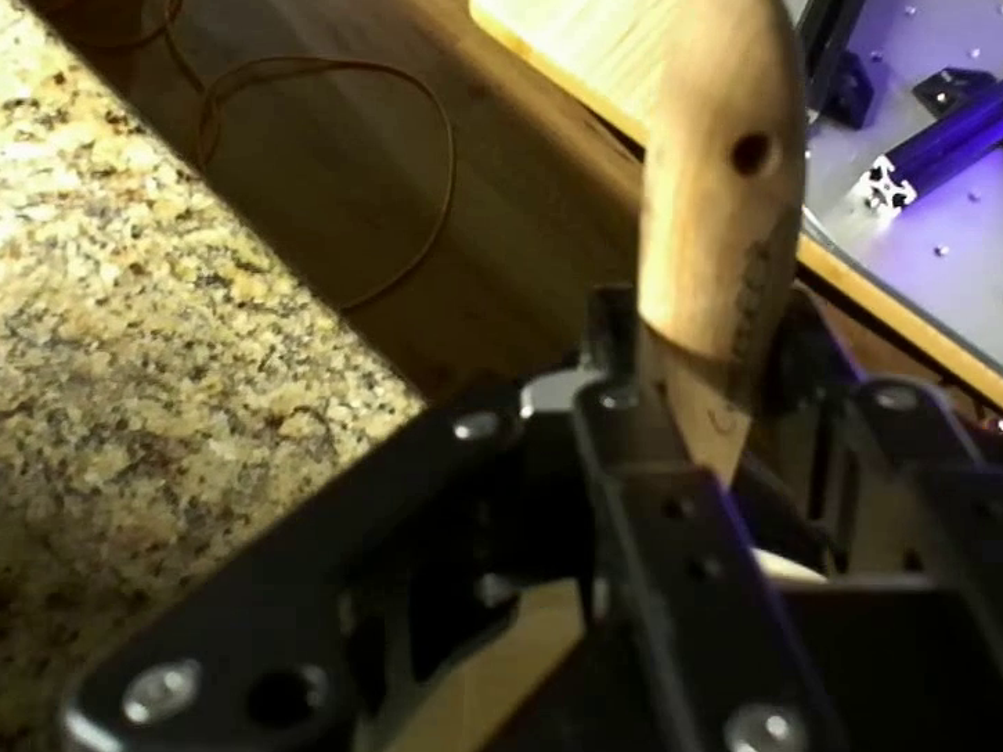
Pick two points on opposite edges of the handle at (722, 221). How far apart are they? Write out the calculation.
Actual size ≈ 2.2 cm
Edge pixels: (643, 211), (798, 232)
Size in the image = √((798 − 643)² + (232 − 211)²) = 156 px
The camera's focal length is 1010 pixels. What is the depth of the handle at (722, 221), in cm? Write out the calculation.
Depth = focal length × actual size / size in the image = 1010 × 2.2 / 156 = 14.2 cm
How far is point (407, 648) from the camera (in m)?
0.106
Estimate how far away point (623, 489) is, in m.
0.101
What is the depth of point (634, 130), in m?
0.519
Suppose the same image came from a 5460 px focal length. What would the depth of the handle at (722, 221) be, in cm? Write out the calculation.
Depth = focal length × actual size / size in the image = 5460 × 2.2 / 156 = 77.0 cm
